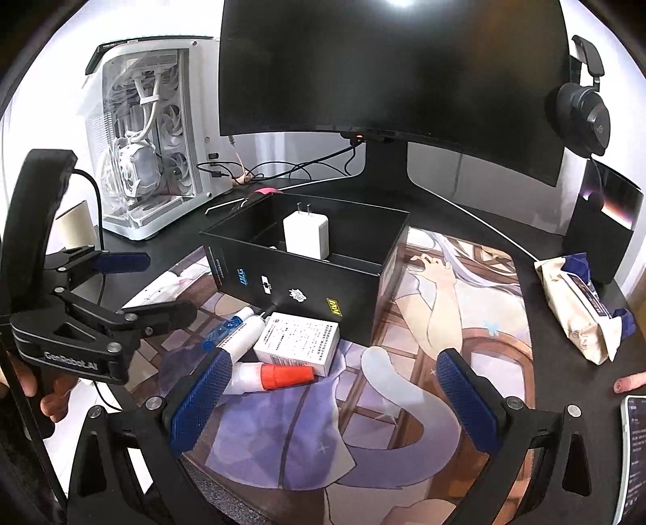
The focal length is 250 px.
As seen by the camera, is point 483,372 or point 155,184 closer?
point 483,372

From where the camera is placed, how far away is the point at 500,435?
0.168ft

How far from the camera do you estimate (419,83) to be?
9.47 inches

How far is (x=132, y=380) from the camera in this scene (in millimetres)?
156

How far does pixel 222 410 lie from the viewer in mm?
149

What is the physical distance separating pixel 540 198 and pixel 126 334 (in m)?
0.681

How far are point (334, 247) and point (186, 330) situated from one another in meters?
0.191

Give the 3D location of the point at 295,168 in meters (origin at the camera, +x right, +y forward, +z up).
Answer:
(-0.092, 0.536, 0.264)

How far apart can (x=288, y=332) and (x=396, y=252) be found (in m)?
0.108

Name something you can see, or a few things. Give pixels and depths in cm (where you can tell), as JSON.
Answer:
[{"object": "white charger", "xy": [306, 235], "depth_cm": 26.4}, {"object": "phone", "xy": [634, 448]}, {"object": "speaker", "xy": [602, 230]}, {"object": "white PC case", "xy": [145, 150], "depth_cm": 33.8}, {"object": "wipes pack", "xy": [577, 307]}, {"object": "black open box", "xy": [295, 279], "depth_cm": 18.7}]

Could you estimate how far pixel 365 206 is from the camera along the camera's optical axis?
0.818 feet

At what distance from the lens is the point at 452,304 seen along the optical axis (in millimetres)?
234

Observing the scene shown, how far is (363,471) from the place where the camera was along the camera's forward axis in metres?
0.118

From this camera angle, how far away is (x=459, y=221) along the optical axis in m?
0.390

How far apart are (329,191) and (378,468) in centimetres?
48.9

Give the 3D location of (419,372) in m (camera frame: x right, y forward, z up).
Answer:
(0.066, 0.176, -0.071)

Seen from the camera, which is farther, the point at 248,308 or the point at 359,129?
the point at 359,129

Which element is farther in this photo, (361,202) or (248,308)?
(361,202)
